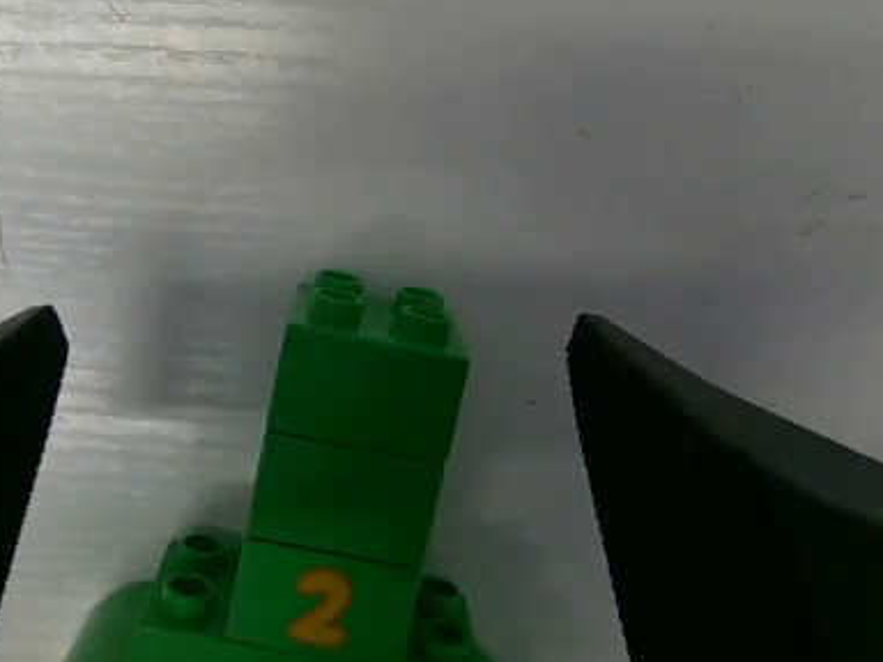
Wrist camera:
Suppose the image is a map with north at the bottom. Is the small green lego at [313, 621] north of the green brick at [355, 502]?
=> yes
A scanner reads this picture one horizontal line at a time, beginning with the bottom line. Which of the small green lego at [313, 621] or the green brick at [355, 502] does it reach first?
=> the small green lego
